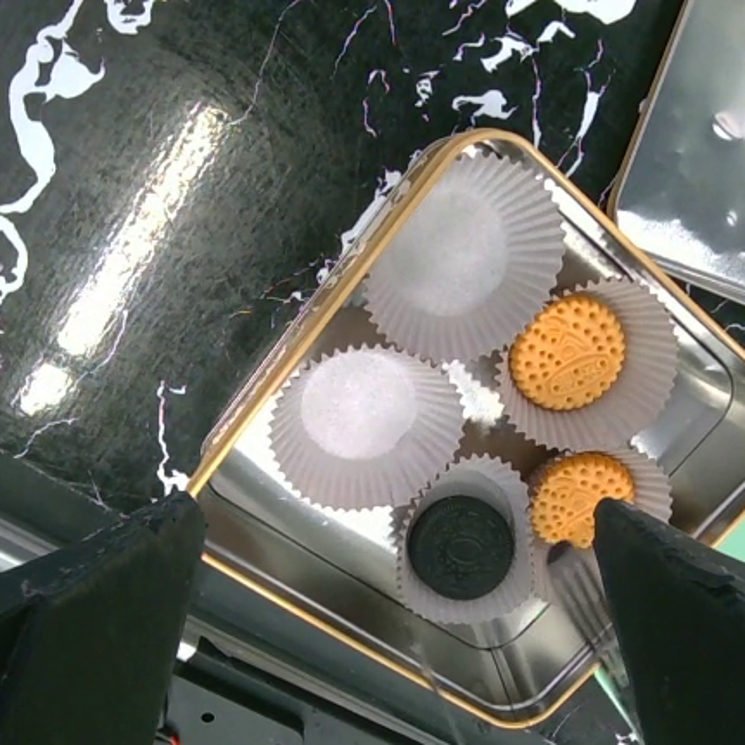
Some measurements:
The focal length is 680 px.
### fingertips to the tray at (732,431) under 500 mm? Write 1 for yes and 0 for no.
1

